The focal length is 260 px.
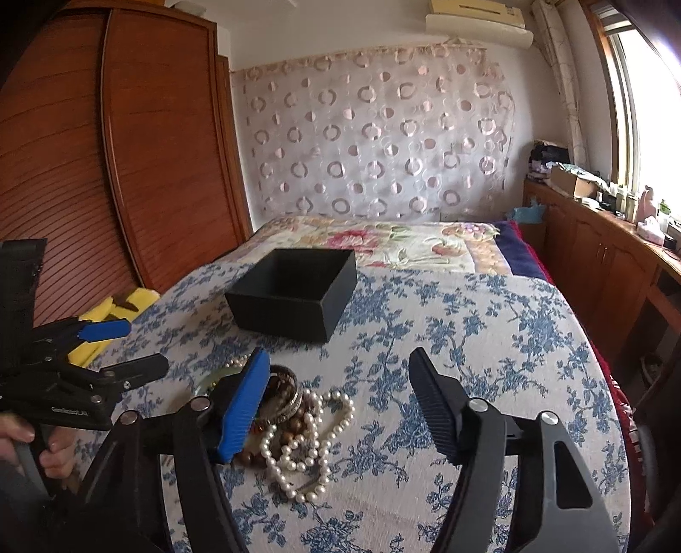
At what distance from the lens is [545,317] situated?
0.26m

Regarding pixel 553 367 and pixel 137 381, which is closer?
pixel 137 381

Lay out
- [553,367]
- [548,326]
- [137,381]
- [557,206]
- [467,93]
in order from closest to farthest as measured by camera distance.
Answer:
[137,381] < [553,367] < [548,326] < [557,206] < [467,93]

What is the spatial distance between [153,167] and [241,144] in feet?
4.93

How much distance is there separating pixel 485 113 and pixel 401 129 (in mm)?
718

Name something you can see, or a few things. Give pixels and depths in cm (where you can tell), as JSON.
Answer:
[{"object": "wooden wardrobe", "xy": [128, 149]}, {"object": "pearl strands", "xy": [298, 450]}, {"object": "floral quilt", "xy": [382, 243], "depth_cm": 122.7}]

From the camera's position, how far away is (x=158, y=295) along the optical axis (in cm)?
62.7

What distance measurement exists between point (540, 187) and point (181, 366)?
2.17 m

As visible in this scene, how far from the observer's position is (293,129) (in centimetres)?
190.0

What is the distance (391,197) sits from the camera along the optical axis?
2.05 meters

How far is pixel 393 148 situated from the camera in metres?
1.83

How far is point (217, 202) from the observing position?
122.9 centimetres

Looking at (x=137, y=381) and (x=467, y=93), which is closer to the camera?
(x=137, y=381)

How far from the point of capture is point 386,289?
1.188ft

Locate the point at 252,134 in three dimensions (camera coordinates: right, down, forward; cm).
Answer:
(-78.5, -137.0, 197.8)

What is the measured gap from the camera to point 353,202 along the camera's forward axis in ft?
7.03

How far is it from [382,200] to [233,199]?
1.22 meters

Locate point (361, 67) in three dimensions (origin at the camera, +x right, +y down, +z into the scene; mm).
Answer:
(170, -1719, 1512)
